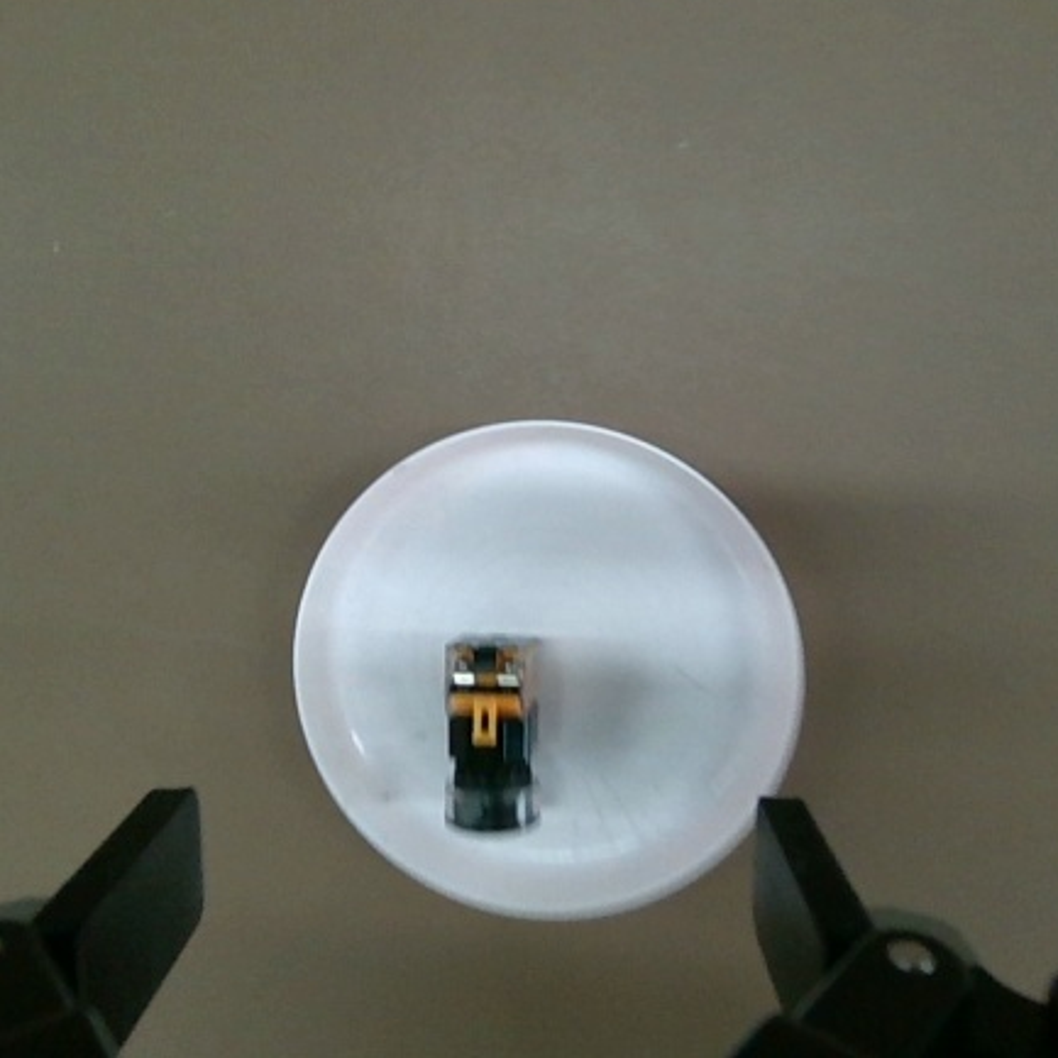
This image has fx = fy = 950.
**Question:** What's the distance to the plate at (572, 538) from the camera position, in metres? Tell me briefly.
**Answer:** In camera coordinates, the plate at (572, 538) has a depth of 0.352 metres.

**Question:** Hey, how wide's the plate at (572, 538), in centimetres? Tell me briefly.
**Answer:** The width of the plate at (572, 538) is 18.8 centimetres.

